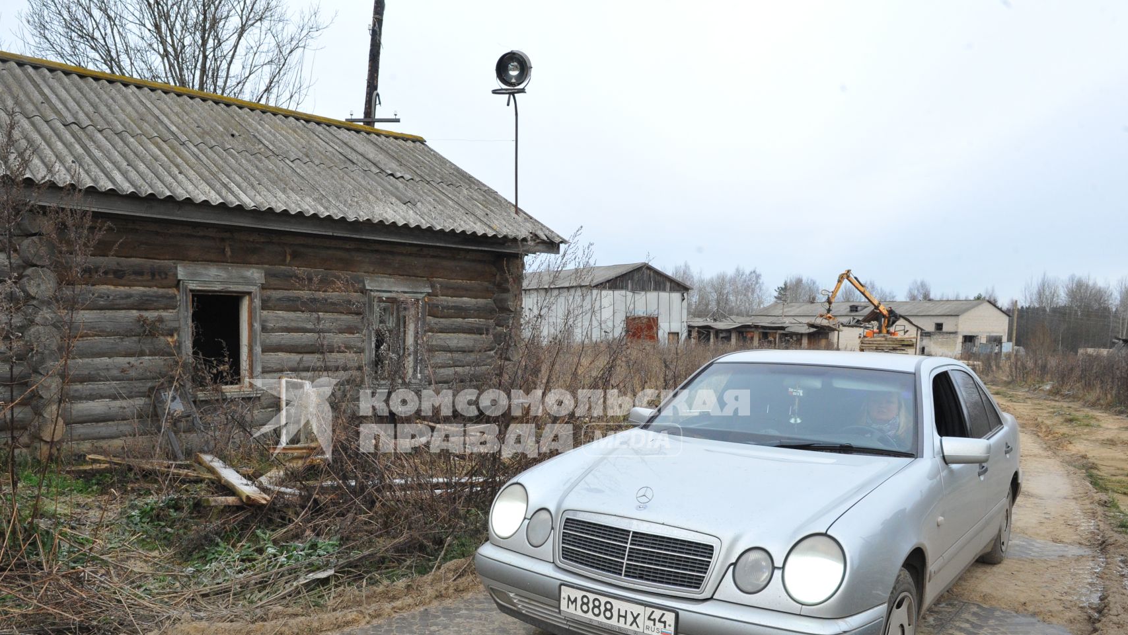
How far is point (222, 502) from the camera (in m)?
6.066
